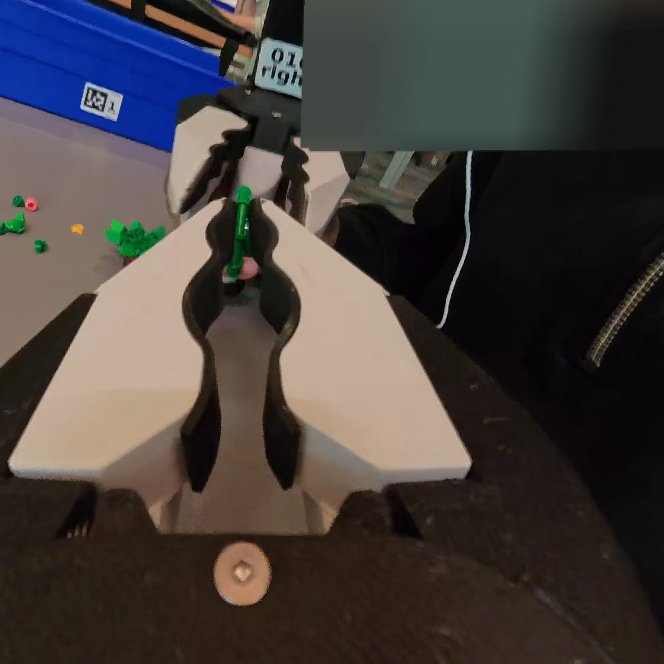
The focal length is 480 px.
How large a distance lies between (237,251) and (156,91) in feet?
1.461

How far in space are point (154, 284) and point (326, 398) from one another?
4.2 cm

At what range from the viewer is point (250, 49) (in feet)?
5.060

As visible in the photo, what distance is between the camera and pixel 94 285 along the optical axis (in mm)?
273

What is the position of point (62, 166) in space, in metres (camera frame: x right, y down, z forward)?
(-0.236, -0.144, 0.366)

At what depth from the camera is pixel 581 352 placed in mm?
240

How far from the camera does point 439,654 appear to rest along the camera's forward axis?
0.174ft

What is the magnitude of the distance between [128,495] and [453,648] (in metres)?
0.038

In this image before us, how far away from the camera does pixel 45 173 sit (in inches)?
13.54

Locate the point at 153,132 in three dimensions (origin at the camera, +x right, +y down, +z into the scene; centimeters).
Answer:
(-20.4, -22.9, 49.1)

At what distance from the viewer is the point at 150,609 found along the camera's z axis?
5.0 centimetres

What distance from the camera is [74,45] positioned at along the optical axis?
0.404m

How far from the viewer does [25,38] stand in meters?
0.386

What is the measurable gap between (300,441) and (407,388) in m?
0.020

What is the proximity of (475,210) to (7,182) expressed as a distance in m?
0.337

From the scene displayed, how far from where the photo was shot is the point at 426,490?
0.229 feet

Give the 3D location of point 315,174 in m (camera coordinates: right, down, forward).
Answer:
(-0.007, -0.066, 0.192)
